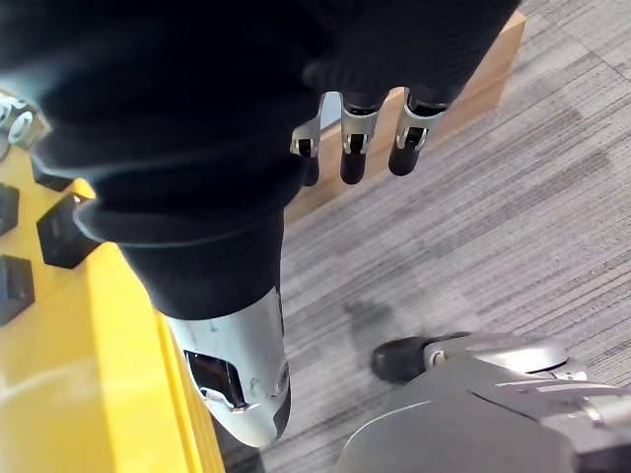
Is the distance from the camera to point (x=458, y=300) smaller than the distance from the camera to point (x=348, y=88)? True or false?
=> false
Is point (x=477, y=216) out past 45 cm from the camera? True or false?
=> true
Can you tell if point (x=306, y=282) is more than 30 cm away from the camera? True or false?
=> true
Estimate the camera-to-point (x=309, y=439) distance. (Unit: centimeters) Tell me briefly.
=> Relative to the camera, point (x=309, y=439) sits at a depth of 57.8 cm.
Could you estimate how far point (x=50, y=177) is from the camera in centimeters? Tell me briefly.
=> The range from the camera to point (x=50, y=177) is 63.2 cm.
